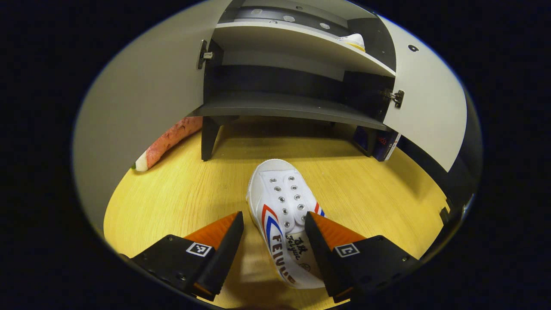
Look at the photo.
1. how far apart the wooden floor at pixel 171,193 and the shoe cabinet at pixel 283,107
a) 12.0 cm b) 56.5 cm c) 5.5 cm d) 26.0 cm
d)
2. The spot at pixel 324,105 or the shoe cabinet at pixel 283,107: which one is farther away from the camera?
a) the shoe cabinet at pixel 283,107 b) the spot at pixel 324,105
b)
3. From where this photo was taken, how far away is the wooden floor at pixel 171,193?
a) 9.1 cm b) 18.1 cm c) 36.0 cm
b)
4. please estimate depth for the spot at pixel 212,221
a) 15.9 cm b) 10.4 cm
a)
